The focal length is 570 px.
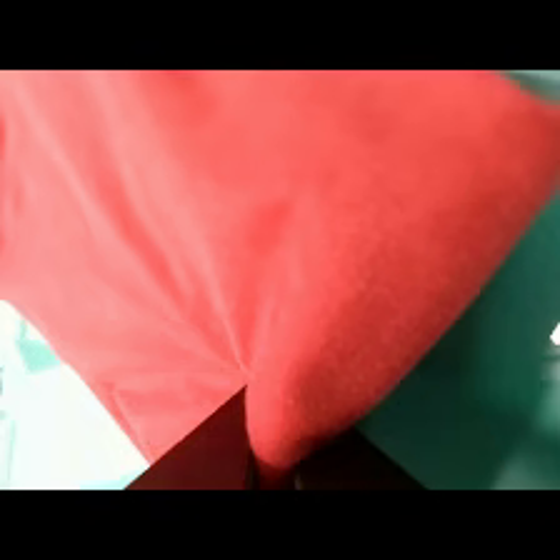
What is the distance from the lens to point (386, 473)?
0.354ft

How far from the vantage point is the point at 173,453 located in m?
0.118

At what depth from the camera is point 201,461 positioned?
114 mm
